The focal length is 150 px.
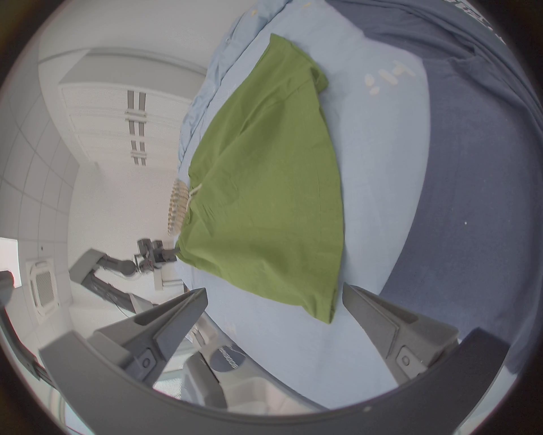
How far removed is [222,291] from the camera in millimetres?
291

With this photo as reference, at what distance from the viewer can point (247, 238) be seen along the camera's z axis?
0.671ft

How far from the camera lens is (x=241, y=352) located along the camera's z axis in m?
0.227

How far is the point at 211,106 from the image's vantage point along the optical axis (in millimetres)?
543

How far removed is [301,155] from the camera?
0.147 meters

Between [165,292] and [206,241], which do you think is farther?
[165,292]

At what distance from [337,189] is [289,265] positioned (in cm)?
8.2

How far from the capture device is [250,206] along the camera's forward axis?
20.9cm

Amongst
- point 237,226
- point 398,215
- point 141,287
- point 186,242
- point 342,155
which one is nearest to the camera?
point 398,215

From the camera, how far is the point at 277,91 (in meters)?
0.178

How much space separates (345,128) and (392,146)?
0.047 metres

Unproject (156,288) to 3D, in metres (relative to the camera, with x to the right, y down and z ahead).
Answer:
(-2.543, 1.559, 2.552)

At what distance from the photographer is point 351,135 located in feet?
0.356

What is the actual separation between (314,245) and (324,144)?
0.095m

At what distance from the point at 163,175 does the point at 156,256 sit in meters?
2.815

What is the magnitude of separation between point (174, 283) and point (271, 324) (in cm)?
381.8

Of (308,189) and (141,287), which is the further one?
(141,287)

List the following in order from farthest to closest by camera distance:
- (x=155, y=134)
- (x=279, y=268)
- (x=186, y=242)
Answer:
1. (x=155, y=134)
2. (x=186, y=242)
3. (x=279, y=268)

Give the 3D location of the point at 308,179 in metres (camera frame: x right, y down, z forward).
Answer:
(0.037, -0.039, 0.142)

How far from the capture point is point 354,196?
0.353 feet

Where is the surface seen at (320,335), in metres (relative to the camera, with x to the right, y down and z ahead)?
(0.049, 0.115, 0.117)

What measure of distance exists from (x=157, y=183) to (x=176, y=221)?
9.104ft

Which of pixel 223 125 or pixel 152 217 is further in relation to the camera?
pixel 152 217
